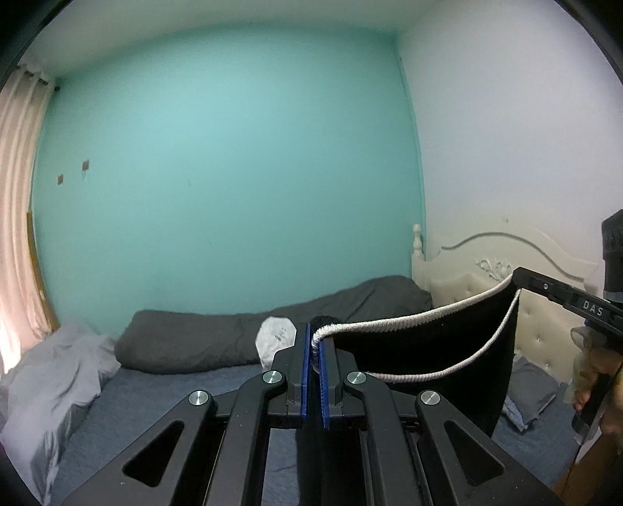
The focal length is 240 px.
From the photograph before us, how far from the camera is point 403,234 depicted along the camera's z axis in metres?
1.53

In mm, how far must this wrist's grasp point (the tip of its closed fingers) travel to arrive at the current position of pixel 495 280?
1202

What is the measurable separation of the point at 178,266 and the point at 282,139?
931 millimetres

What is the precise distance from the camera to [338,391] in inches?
2.85

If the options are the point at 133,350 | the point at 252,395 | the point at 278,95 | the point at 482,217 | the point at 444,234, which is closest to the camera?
the point at 252,395

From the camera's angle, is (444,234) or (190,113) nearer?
(190,113)

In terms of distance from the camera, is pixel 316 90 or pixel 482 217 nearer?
pixel 482 217

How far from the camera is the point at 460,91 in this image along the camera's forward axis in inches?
36.21

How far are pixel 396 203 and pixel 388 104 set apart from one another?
2.370ft

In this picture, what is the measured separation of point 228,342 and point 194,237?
0.59 meters

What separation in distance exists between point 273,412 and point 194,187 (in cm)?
134.4

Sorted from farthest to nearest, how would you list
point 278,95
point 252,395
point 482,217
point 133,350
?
point 278,95, point 482,217, point 133,350, point 252,395

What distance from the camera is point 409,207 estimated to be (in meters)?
1.50

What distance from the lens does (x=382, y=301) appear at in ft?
4.26

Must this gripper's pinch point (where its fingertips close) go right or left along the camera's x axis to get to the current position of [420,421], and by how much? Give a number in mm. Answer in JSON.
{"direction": "right", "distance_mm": 34}

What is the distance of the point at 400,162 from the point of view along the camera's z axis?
1.43 m

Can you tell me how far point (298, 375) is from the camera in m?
0.08

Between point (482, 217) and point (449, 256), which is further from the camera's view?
point (449, 256)

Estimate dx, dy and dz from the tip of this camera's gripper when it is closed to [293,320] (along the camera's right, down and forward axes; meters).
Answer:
(-0.106, 0.252, 1.109)

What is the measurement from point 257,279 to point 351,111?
1196mm

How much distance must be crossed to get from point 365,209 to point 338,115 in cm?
63.0

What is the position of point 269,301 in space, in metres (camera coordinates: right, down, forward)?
(-0.258, 0.208, 1.382)

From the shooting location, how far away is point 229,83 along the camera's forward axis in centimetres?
105.6

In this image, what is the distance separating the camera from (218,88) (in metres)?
1.05

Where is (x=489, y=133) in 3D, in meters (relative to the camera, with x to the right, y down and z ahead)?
(0.895, -0.672, 0.834)

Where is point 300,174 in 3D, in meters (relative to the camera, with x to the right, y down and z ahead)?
(-0.071, -0.512, 1.292)

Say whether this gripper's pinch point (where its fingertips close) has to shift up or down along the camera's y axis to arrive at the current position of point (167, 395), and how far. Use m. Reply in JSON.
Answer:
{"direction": "down", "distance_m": 0.548}
